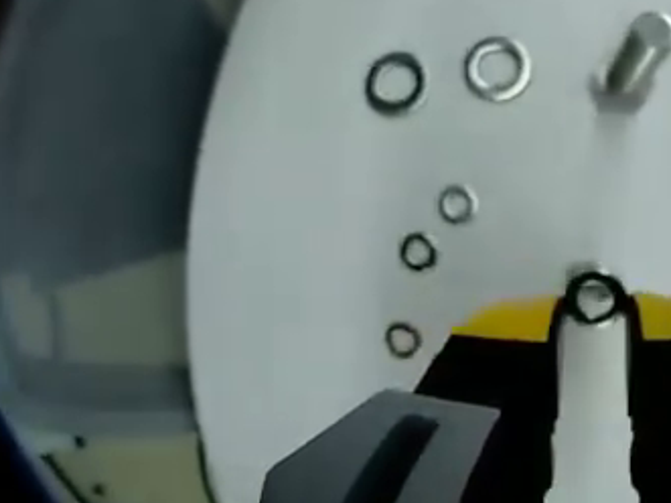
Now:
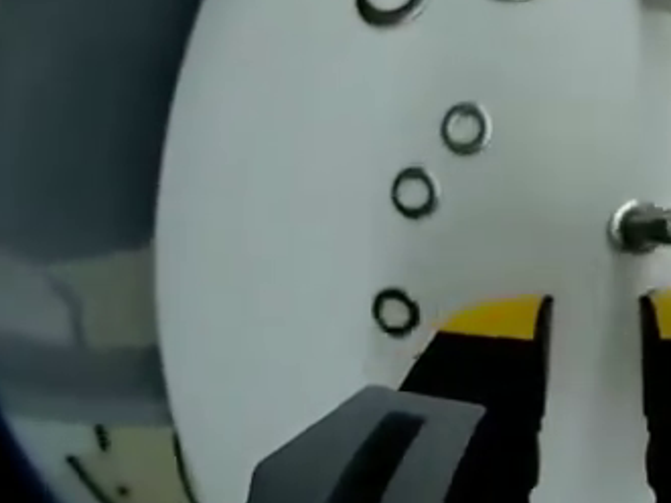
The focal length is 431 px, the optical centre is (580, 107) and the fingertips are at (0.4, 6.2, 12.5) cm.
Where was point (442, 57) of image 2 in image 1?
[436, 145]
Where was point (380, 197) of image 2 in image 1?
[388, 255]
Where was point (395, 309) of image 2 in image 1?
[402, 338]
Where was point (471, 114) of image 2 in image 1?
[461, 194]
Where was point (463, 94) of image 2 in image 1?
[454, 177]
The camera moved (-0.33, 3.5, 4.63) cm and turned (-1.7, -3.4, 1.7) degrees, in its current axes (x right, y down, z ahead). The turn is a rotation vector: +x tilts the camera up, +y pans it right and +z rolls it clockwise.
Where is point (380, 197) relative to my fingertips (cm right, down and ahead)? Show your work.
In image 1: (388, 255)
Lens distortion: too large to triangulate
Depth by eye ≈ 14.7 cm
Right of the camera ≈ -7.5 cm
Down from the camera ≈ 3.4 cm
Offset = (right, down, depth) − fingertips = (-7.5, 3.4, 14.7) − (0.4, 6.2, 12.5) = (-7.9, -2.8, 2.2) cm
If I closed now, would that point be between the fingertips? no
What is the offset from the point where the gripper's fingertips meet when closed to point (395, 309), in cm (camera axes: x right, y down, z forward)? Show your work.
In image 1: (402, 338)
Lens distortion: too large to triangulate
Depth by eye ≈ 13.5 cm
Right of the camera ≈ -6.8 cm
Down from the camera ≈ 7.4 cm
Offset = (right, down, depth) − fingertips = (-6.8, 7.4, 13.5) − (0.4, 6.2, 12.5) = (-7.2, 1.2, 1.0) cm
If I closed now, would that point be between the fingertips? no
